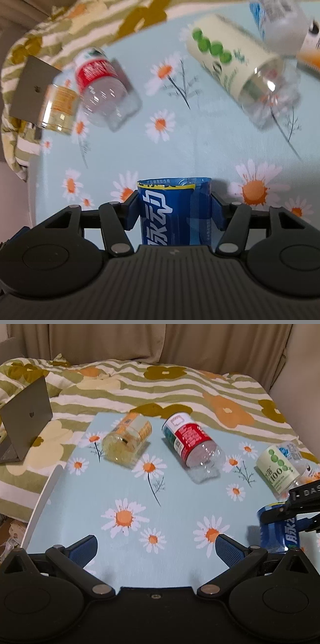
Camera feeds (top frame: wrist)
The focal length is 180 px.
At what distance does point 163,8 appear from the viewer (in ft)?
1.387

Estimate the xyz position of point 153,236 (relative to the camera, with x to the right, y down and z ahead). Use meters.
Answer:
(-0.005, 0.052, 0.116)

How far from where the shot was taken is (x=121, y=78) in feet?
0.840

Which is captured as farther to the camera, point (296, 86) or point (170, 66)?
point (170, 66)

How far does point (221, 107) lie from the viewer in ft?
0.602

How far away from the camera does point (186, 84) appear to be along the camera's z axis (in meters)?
0.205

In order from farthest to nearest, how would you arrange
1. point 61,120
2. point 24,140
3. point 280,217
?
1. point 24,140
2. point 61,120
3. point 280,217

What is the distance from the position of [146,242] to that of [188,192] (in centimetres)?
4.9

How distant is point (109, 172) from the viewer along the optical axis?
0.251 meters

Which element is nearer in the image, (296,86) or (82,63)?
(296,86)

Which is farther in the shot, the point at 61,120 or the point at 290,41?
the point at 61,120

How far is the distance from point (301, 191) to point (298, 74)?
4.97 inches

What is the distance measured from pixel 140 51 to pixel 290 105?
22.0cm

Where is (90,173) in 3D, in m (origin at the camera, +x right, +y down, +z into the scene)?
(-0.108, 0.022, 0.270)

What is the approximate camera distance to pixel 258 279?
39 millimetres

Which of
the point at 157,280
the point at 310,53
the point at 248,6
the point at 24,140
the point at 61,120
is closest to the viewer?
the point at 157,280

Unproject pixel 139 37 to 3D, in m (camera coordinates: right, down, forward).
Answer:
(-0.036, -0.198, 0.249)

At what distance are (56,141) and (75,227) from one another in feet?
1.047

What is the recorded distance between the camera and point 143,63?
239mm

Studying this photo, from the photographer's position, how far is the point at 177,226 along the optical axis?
109 mm

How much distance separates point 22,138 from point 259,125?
1118 mm

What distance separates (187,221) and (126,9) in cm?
80.5

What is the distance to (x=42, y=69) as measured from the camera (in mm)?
608
